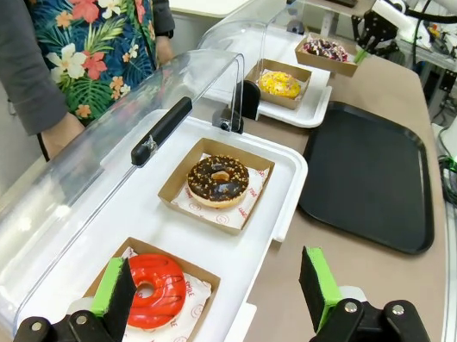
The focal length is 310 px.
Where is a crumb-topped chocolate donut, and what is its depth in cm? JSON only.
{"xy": [219, 178], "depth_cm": 46.4}
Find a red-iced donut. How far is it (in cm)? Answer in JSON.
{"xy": [153, 270], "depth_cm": 34.9}
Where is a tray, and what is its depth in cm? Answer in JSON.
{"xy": [368, 183], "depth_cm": 49.7}
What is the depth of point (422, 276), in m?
0.367
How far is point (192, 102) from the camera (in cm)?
32.5
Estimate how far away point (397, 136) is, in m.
0.593
